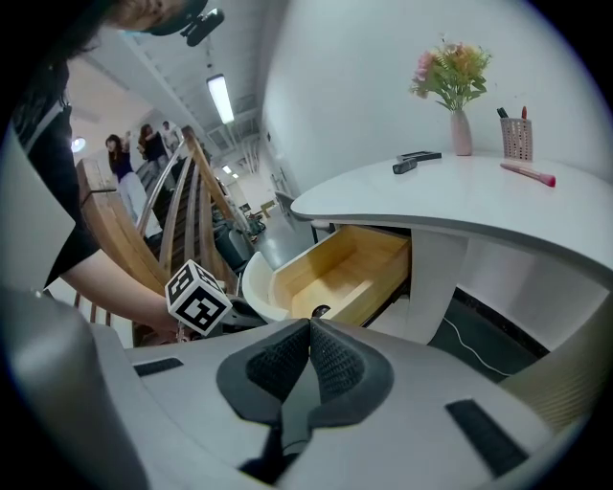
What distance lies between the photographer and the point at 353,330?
0.082 metres

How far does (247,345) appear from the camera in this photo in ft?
0.211

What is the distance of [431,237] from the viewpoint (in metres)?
0.217

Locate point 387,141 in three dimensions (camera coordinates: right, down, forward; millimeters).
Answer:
(402, -540, 609)

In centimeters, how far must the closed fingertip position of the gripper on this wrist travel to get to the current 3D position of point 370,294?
18.2

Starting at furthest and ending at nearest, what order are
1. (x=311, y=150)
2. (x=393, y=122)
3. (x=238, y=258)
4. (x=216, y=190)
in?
(x=216, y=190) > (x=238, y=258) > (x=311, y=150) > (x=393, y=122)

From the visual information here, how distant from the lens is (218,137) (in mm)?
2578

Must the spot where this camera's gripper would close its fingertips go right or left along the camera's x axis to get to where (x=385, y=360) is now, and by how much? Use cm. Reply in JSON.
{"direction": "right", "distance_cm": 4.2}

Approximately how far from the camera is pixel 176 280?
0.157 meters

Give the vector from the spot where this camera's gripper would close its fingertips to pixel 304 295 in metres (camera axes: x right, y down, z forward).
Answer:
(-0.011, 0.095, 0.305)

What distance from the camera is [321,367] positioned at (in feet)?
0.264

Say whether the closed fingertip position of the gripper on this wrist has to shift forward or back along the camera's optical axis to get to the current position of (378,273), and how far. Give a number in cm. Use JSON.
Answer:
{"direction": "forward", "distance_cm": 14.2}

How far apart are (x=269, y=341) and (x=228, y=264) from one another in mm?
1933

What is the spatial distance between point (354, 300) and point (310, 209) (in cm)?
18.1

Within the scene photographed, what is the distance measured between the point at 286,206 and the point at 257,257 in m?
0.763

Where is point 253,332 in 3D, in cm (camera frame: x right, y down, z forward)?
(-3.5, 5.4, 7.8)

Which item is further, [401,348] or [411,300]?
[411,300]

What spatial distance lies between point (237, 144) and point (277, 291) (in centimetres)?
458.5

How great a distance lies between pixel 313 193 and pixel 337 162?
91.9cm

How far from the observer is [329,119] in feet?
2.897

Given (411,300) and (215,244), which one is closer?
(411,300)

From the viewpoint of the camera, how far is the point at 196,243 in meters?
1.191

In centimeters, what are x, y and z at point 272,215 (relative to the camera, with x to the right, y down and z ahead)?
(-114.7, -88.6, 430.2)

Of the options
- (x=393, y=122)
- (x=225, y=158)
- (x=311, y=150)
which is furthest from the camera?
(x=225, y=158)

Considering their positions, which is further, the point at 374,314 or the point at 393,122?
the point at 393,122

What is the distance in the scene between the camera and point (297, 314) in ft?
1.189

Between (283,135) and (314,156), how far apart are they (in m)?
0.981
